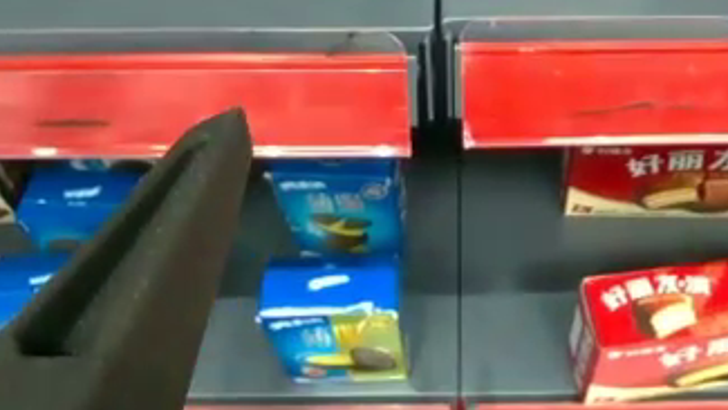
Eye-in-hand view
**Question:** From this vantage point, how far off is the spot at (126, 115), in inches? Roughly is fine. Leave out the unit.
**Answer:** 11

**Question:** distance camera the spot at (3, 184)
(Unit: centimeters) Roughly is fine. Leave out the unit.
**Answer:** 66

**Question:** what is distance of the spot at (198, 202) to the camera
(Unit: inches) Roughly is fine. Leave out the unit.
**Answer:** 4

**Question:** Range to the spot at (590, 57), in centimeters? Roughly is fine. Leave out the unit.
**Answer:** 25

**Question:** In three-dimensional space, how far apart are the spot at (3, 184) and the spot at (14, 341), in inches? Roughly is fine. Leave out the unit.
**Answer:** 25

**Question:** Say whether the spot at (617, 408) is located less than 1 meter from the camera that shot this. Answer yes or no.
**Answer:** Yes.

